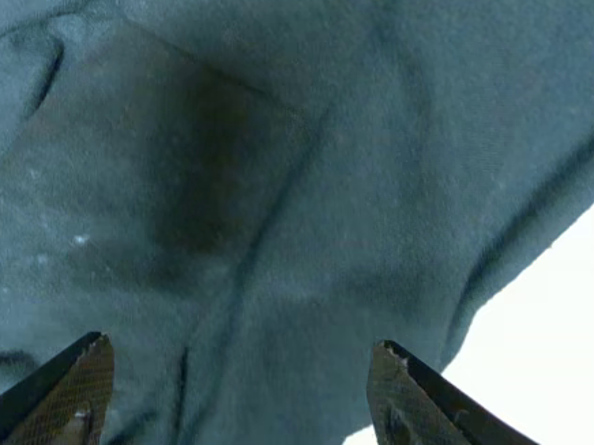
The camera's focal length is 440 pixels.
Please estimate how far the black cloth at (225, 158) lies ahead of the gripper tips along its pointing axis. 0.049 m
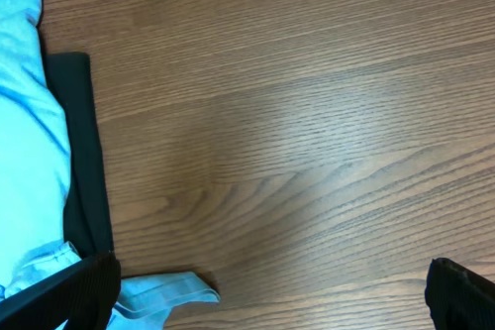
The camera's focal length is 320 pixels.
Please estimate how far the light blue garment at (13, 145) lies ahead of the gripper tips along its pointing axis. 0.204 m
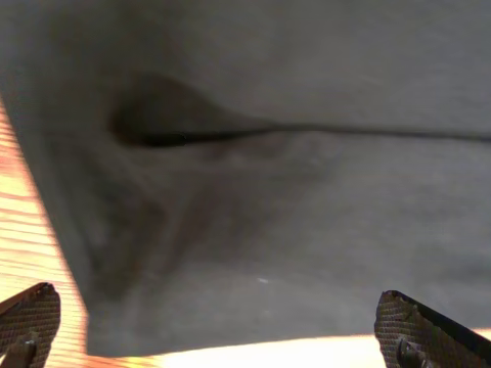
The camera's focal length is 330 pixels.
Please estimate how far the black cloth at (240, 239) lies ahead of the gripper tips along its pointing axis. 0.088 m
